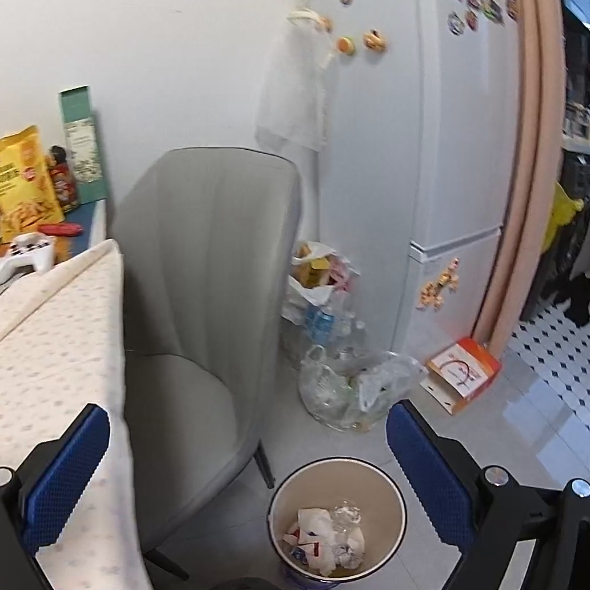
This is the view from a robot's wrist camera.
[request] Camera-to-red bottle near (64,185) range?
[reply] 86.5 cm.
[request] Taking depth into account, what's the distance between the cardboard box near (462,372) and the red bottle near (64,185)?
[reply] 142.9 cm.
